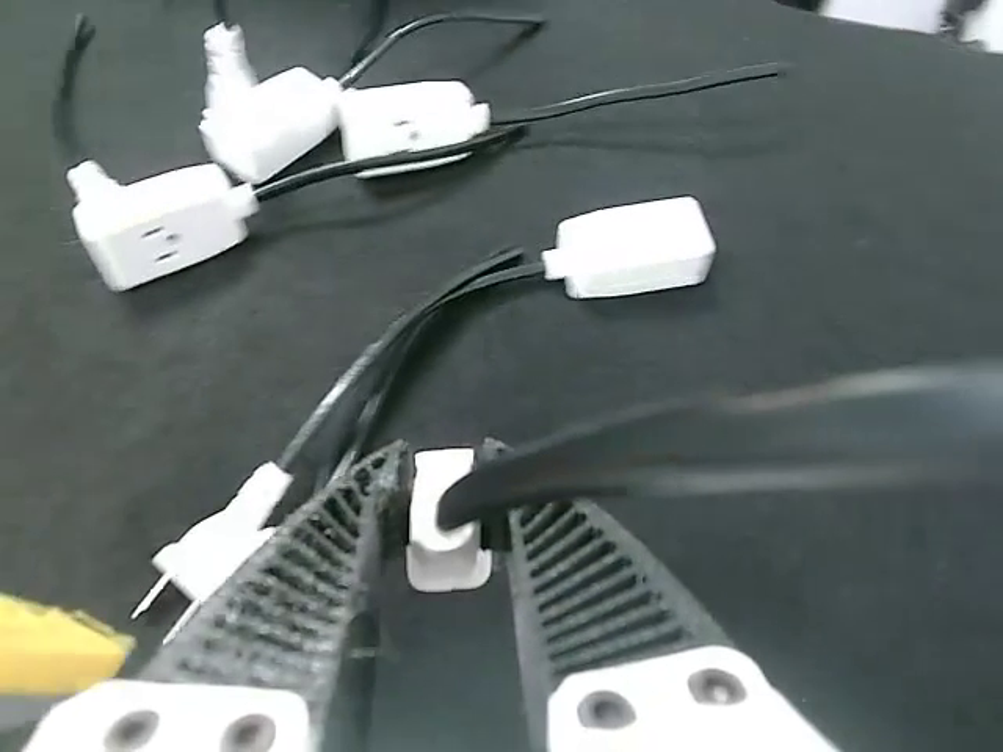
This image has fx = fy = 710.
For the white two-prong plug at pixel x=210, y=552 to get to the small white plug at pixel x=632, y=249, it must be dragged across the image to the right.
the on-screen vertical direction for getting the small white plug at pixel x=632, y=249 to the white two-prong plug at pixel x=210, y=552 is down
